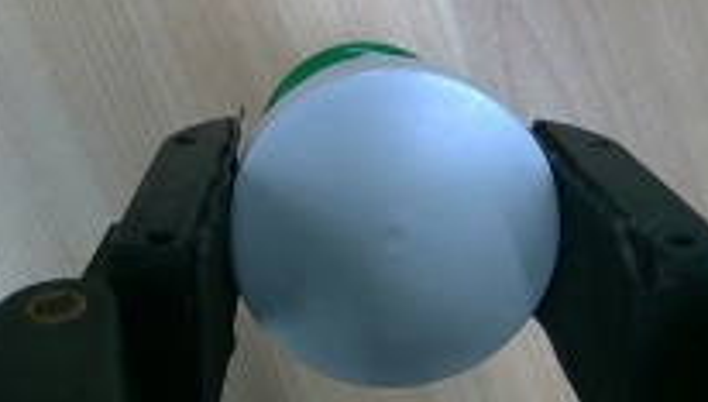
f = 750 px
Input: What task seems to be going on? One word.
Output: Grasping
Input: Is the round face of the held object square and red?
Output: No, the face is round and pale silvery grey.
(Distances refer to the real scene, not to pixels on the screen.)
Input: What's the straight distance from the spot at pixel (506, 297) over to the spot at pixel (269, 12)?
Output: Around 4 in.
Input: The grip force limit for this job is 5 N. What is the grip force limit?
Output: 5 N
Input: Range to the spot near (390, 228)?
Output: Around 3 in.
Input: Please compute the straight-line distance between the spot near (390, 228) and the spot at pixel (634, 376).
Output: Around 1 in.
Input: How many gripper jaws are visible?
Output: Two jaws
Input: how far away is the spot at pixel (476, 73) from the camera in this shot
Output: Around 7 in.
